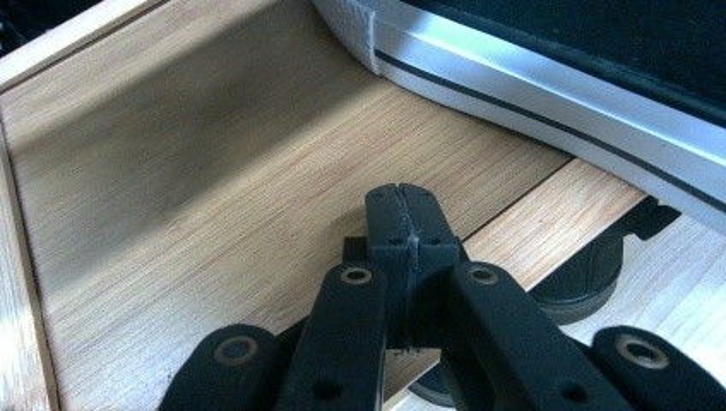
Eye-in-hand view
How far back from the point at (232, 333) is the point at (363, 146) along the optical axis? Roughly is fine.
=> 0.07 m
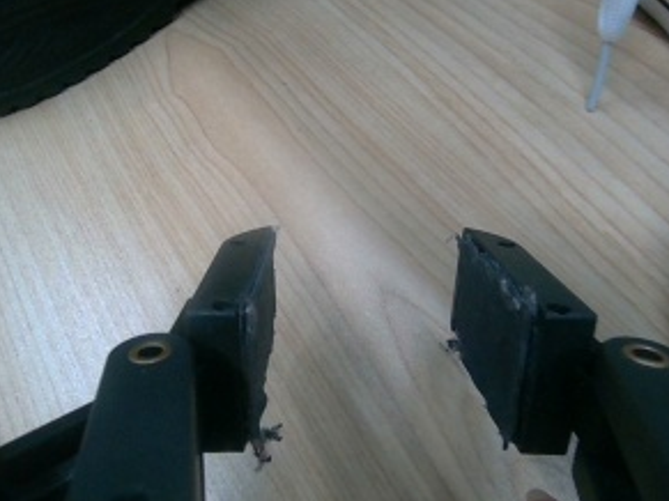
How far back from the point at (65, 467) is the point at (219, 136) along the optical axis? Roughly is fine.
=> 0.09 m
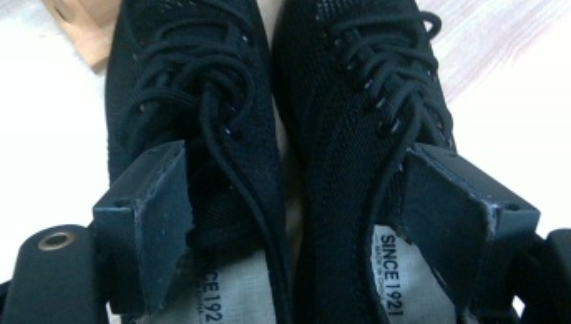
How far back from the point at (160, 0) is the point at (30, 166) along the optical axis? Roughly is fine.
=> 0.04 m
